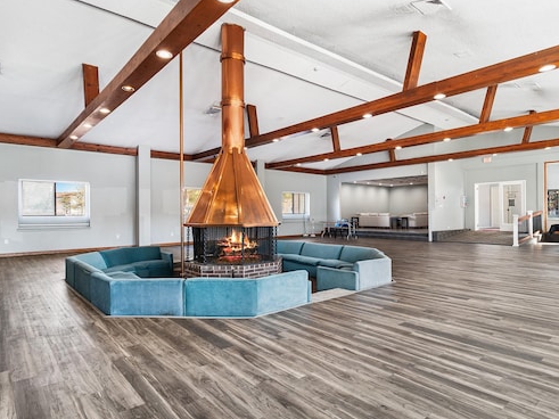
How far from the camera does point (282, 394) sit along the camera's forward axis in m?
2.25

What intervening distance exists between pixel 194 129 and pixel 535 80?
831 cm

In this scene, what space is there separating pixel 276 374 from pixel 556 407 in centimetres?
174

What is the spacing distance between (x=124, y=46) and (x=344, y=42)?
3689mm

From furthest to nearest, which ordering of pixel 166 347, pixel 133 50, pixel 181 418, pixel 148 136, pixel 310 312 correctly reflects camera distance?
1. pixel 148 136
2. pixel 133 50
3. pixel 310 312
4. pixel 166 347
5. pixel 181 418

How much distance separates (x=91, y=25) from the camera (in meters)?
5.52

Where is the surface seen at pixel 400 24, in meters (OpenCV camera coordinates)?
(1.70, -2.60, 4.95)

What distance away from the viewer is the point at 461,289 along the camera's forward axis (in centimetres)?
513

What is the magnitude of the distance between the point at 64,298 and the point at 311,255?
4.30 meters

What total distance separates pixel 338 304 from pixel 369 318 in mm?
612

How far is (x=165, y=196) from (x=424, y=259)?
827 centimetres

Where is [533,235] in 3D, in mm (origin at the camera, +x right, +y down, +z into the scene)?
(8954, 908, 12214)

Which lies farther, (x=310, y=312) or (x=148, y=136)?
(x=148, y=136)

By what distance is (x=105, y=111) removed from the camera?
6.01 m

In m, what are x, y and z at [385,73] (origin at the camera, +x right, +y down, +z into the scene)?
(2.07, -2.65, 6.86)

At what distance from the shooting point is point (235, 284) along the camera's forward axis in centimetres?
392

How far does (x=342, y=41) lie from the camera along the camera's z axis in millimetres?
5611

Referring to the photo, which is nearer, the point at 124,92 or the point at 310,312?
the point at 310,312

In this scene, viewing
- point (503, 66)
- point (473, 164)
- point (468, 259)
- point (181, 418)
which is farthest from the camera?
point (473, 164)

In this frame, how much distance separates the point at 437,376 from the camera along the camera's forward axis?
2455 mm

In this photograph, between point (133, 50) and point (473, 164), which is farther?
point (473, 164)

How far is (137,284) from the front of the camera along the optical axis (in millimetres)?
4013

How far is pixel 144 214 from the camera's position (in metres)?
11.0
